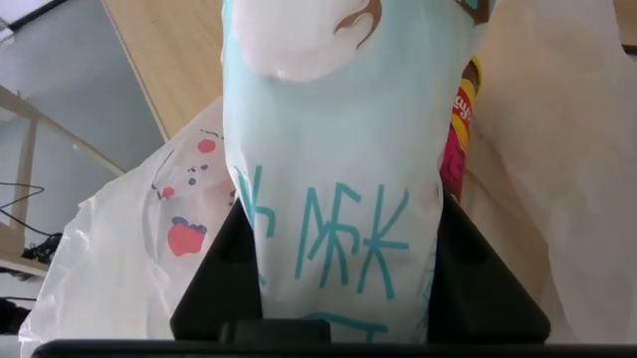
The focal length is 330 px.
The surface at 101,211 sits 18 centimeters from the camera.
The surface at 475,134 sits 21 centimeters from the camera.
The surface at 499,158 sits 20 centimeters from the camera.
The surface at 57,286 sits 16 centimeters from the camera.
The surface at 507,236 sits 18 centimeters from the camera.
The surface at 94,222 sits 18 centimeters from the camera.
